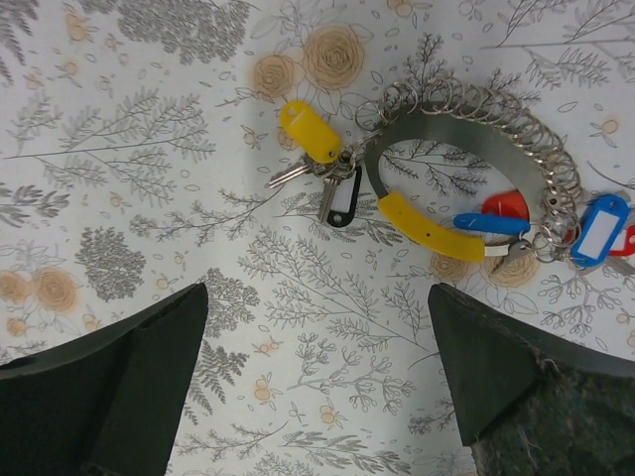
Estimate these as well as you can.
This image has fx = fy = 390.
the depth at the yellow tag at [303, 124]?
Estimated at 25.6 centimeters.
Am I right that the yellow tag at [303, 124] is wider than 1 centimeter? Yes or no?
Yes.
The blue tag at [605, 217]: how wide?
Just about 2.4 centimeters.
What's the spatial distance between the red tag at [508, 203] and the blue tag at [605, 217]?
The distance is about 6.1 centimeters.
